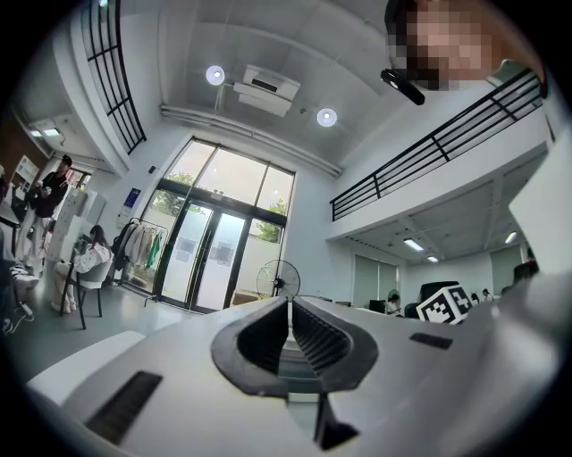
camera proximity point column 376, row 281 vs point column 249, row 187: Point column 249, row 187.
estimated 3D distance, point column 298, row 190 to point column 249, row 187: 4.5 feet.
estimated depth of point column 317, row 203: 13.0 feet.
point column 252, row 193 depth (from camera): 11.6 feet.
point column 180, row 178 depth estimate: 9.3 feet.
